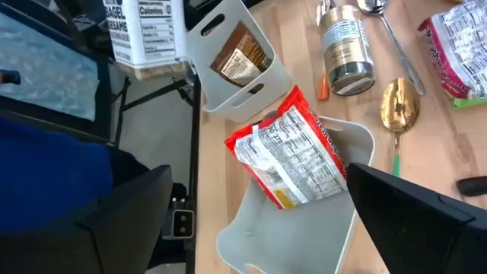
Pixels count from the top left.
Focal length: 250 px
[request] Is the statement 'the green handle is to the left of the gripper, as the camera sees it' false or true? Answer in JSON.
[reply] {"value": "false"}
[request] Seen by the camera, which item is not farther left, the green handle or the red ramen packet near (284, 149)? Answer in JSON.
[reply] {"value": "the green handle"}
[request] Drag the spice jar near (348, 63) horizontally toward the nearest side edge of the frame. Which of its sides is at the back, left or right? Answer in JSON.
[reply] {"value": "left"}
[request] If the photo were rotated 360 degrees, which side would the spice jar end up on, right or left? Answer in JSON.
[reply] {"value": "right"}
